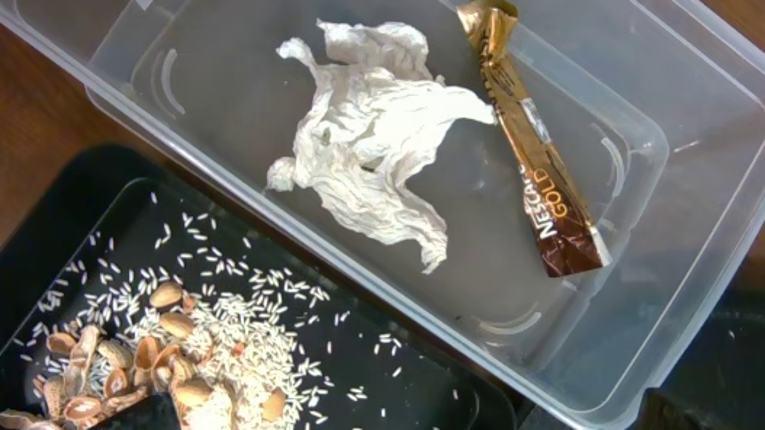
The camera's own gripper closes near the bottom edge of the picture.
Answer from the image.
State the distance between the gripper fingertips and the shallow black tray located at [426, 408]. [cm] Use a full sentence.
Measured at the fingertips, my distance to the shallow black tray located at [426, 408] is 20cm.
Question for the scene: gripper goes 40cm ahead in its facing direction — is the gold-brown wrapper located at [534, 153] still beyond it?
no
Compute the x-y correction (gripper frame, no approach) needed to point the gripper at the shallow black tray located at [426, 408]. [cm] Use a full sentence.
It's 1cm to the right and 14cm down in the gripper's frame.
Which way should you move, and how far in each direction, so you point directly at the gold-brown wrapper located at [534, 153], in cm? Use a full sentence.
To line the gripper up with the gold-brown wrapper located at [534, 153], it should move 7cm to the right and 0cm up.
